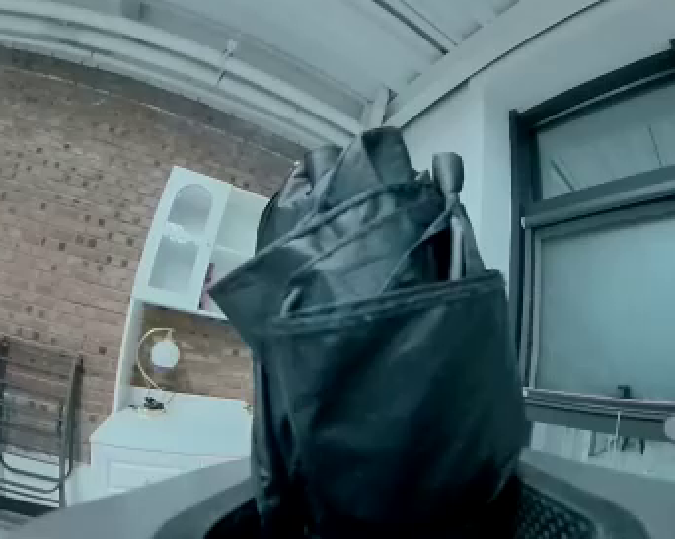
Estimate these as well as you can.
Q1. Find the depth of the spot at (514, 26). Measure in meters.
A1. 1.103

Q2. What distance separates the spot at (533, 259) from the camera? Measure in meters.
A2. 1.149

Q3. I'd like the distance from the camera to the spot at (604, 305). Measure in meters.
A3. 0.849

